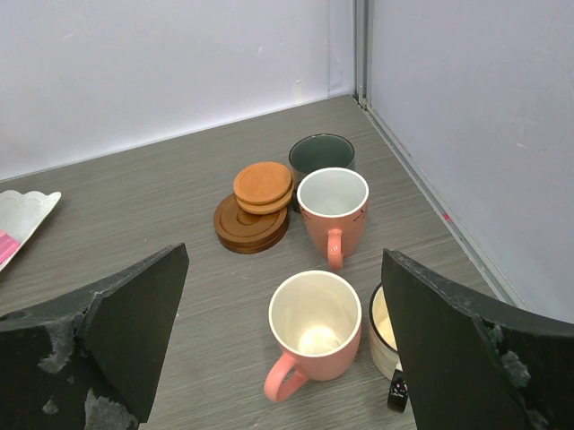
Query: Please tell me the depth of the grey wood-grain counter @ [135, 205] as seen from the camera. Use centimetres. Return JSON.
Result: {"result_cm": 59.4}
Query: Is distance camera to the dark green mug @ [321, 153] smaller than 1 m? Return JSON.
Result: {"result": true}
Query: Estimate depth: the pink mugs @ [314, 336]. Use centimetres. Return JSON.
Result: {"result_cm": 37.6}
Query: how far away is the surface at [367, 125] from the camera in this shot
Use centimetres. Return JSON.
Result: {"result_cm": 66.1}
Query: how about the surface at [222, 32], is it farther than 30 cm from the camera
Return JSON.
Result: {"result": true}
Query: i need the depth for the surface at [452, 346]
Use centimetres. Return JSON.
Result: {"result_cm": 8.5}
